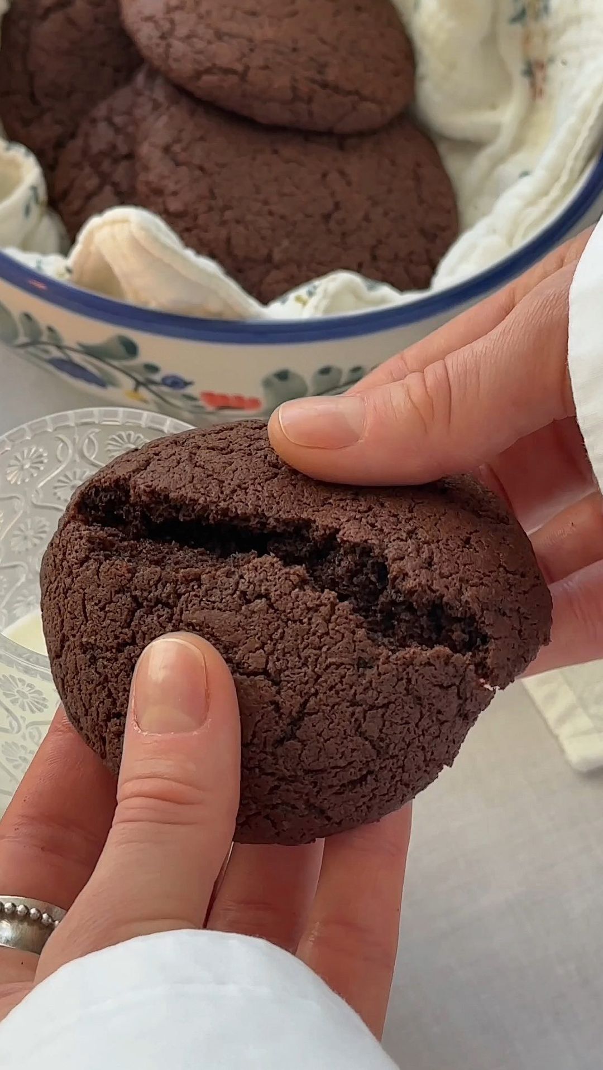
(1) What is the depth value of the chocolate crinkle cookie seen at (295, 620) (m)?
Solution: About 0.236 meters
(2) Camera-to-spot at (322, 669) range (m)?
Solution: About 0.232 meters
(3) Tell me if the spot at (2, 497) is nearer to the camera than 0.7 meters. Write 1 for yes and 0 for no.
Solution: 1
